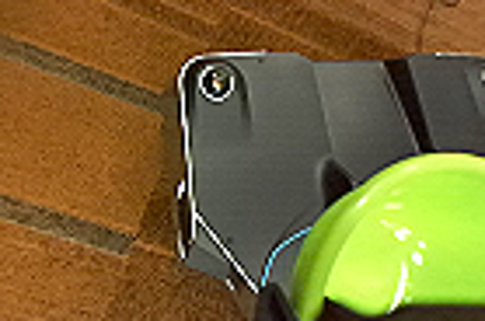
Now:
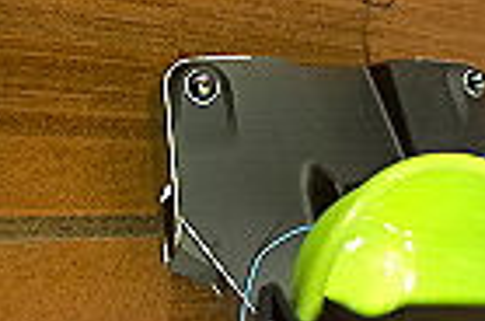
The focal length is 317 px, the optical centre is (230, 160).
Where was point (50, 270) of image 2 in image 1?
[65, 108]
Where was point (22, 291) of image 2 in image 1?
[36, 116]
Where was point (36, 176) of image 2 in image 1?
[82, 27]
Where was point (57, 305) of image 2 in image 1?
[60, 140]
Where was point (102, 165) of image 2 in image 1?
[141, 40]
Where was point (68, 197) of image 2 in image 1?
[102, 54]
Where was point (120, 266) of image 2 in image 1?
[125, 130]
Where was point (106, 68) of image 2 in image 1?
out of view
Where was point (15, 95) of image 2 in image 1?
out of view
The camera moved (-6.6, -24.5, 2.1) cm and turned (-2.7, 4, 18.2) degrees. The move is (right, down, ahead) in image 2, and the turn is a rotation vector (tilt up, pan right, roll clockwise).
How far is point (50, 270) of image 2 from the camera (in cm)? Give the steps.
In image 1: (65, 108)
Lens distortion: small
Without the rotation = (65, 108) rotated by (2.7, -4, -18.2) degrees = (24, 151)
Parallax in y = 151 - 270 = -119 px
Pixels from centre = 151 - 160 = -9 px
Depth = (focal length · move down - pixels from centre · move ahead) / parallax = (317 · (-24.5) - (-9) · 2.1) / (-119) = (-7766.5 - (-18.9)) / (-119) = -7747.6 / (-119) = 65.1 cm
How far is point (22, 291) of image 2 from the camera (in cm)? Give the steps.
In image 1: (36, 116)
Lens distortion: small
Without the rotation = (36, 116) rotated by (2.7, -4, -18.2) degrees = (-3, 168)
Parallax in y = 168 - 291 = -123 px
Pixels from centre = 168 - 160 = 8 px
Depth = (focal length · move down - pixels from centre · move ahead) / parallax = (317 · (-24.5) - 8 · 2.1) / (-123) = (-7766.5 - 16.8) / (-123) = -7783.3 / (-123) = 63.3 cm
